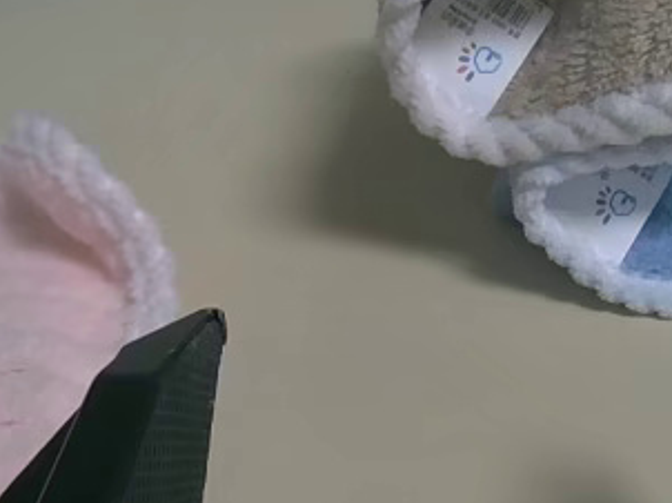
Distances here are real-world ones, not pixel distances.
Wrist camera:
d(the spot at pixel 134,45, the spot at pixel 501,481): 24 cm
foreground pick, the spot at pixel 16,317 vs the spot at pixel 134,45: the spot at pixel 16,317
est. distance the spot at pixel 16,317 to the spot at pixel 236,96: 13 cm
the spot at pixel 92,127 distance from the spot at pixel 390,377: 15 cm
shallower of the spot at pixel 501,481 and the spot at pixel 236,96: the spot at pixel 501,481
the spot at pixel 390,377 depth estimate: 19 cm
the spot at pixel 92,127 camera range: 29 cm
